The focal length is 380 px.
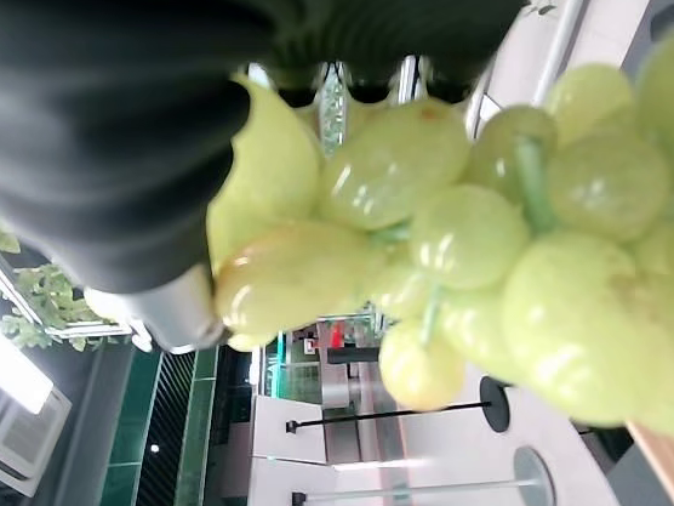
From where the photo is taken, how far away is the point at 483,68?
8.5 centimetres

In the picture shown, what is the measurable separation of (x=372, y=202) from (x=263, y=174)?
3.0 cm

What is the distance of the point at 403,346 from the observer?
123 millimetres

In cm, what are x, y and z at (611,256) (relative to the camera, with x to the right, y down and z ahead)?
(5.6, 0.1, 8.4)

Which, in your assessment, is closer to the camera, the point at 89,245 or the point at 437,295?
the point at 89,245

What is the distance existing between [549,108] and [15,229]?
13.5 centimetres

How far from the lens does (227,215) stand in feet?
0.347

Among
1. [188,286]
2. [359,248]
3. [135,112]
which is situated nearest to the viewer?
[135,112]

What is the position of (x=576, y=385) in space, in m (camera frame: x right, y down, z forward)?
(0.050, 0.028, 0.083)

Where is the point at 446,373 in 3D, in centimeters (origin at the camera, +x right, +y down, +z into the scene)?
(3.4, 3.8, 12.2)

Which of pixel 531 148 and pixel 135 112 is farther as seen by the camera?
pixel 531 148

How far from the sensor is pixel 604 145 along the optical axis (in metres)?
0.087

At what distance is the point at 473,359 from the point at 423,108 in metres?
0.066

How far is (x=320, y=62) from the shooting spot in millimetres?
81

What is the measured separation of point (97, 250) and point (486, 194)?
0.080m

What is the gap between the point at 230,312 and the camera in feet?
0.299

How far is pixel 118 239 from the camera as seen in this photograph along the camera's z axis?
0.200ft

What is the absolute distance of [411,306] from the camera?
0.110m

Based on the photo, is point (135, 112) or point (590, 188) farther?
point (590, 188)

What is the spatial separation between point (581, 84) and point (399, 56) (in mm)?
70

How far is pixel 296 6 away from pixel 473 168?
61mm

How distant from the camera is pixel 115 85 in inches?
1.87

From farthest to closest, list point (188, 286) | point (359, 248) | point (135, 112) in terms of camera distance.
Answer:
point (359, 248)
point (188, 286)
point (135, 112)
